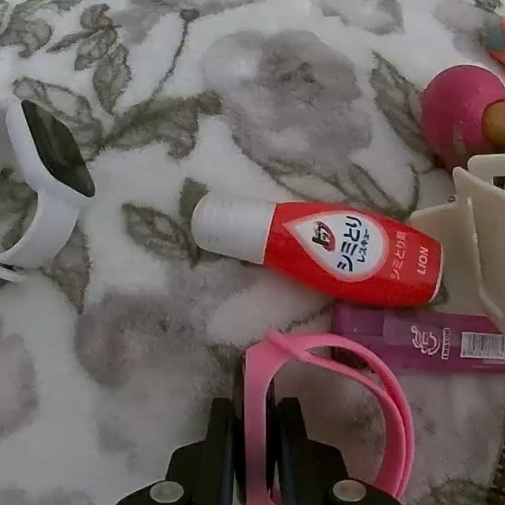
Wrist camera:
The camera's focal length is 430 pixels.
<question>If the red bottle seen at column 356, row 256 is handed over to where the pink watch sits, which way does it travel in the image, right or left?</question>
<answer>Left</answer>
<question>The white smartwatch sits toward which compass direction, east or west, if this photo was taken with the camera level and looking north?</question>
<answer>West</answer>
<question>In pixel coordinates with the origin at the top-left and y increasing downward, which has the larger y value: the white smartwatch or the red bottle seen at column 356, row 256?</question>
<answer>The red bottle</answer>
<question>In the horizontal range covered by the white smartwatch and the pink watch, is the white smartwatch at the right or left end?</question>
<answer>Left</answer>
<question>If the photo were read like a map with north at the top, which of the red bottle seen at column 356, row 256 or the pink watch would be further north?</question>
<answer>The red bottle</answer>
